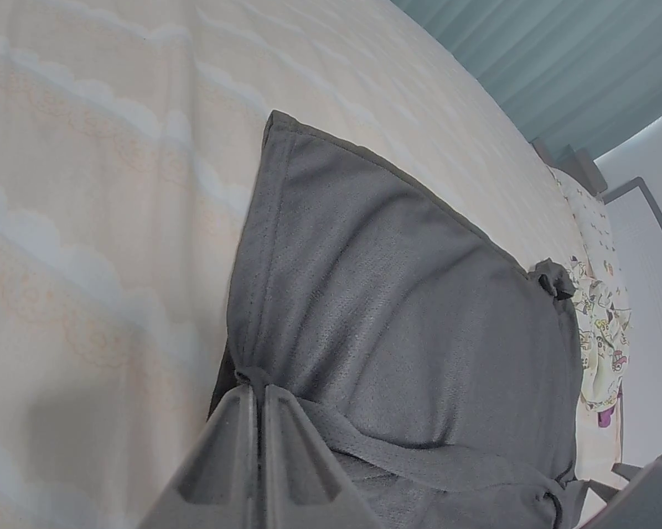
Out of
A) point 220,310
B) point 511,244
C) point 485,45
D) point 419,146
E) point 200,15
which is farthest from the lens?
point 485,45

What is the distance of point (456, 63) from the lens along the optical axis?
0.900 metres

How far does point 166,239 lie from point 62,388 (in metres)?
0.068

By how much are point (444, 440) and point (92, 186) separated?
9.28 inches

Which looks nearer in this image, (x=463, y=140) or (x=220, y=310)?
(x=220, y=310)

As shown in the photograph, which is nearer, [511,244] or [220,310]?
[220,310]

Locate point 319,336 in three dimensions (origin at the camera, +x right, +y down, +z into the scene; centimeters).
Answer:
(-0.4, 3.3, 13.0)

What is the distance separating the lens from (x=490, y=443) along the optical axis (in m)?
0.197

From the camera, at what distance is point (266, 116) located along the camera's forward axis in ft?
0.546

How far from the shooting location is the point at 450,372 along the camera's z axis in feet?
0.611

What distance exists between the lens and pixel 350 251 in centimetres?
16.1

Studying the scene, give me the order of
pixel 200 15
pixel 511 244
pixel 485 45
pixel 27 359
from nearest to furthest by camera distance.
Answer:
pixel 27 359, pixel 200 15, pixel 511 244, pixel 485 45

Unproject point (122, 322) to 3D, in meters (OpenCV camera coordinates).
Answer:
(-0.072, 0.022, 0.083)

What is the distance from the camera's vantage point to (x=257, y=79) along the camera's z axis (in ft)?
0.578

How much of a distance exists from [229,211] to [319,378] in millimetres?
86

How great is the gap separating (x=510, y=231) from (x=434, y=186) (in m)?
0.192

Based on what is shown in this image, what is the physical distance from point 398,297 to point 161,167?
14.4cm

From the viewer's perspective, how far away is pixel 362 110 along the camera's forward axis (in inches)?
9.72

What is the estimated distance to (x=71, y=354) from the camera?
0.069 metres

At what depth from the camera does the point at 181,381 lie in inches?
3.52

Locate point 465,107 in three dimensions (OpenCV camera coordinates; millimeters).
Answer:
(296, -317, 550)

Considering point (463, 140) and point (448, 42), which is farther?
point (448, 42)

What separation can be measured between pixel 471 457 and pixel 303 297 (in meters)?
0.173
